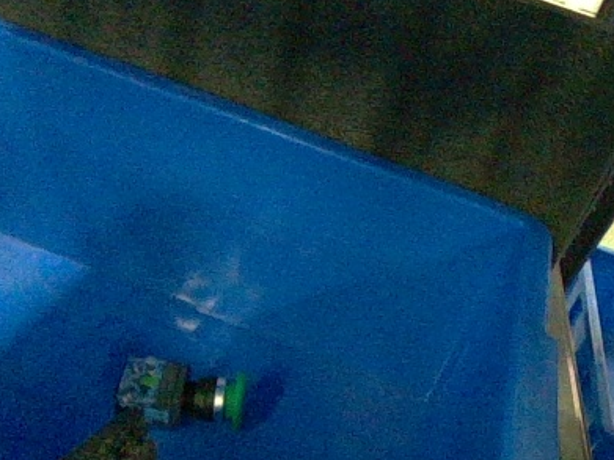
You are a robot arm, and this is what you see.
[INFO] the green button @ <182, 393> L/R of the gripper: Left.
[INFO] forward TCP travel left to the green button @ <182, 393>: 9.0 inches.
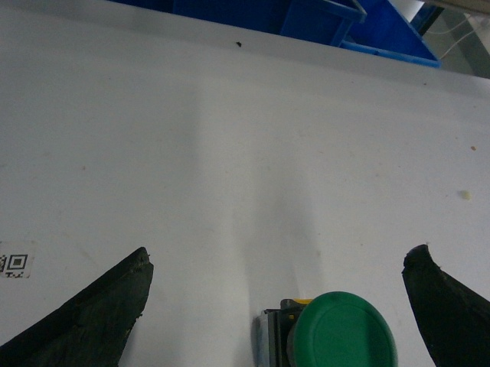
[INFO] the green button @ <341, 332> L/R of the gripper: Right.
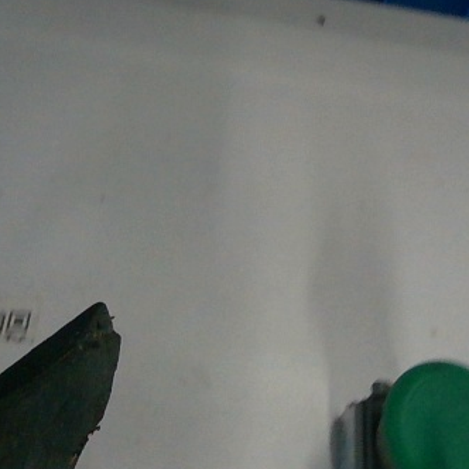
[INFO] the green button @ <444, 441> L/R of the gripper: Right.
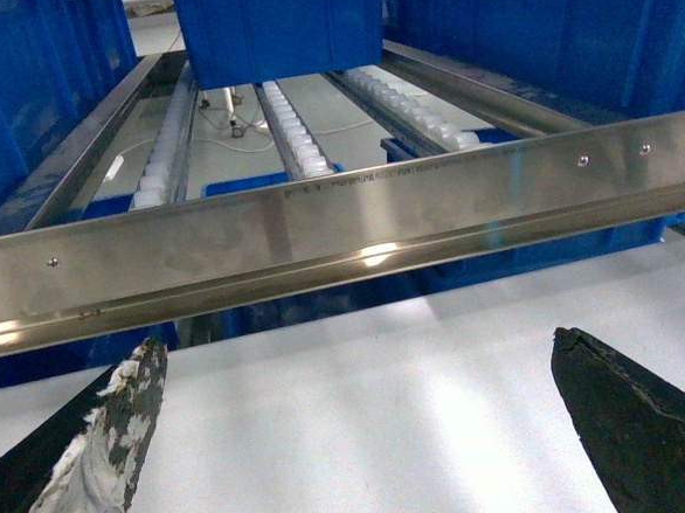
[INFO] the steel shelf rail @ <311, 227> L/R of the gripper: Left.
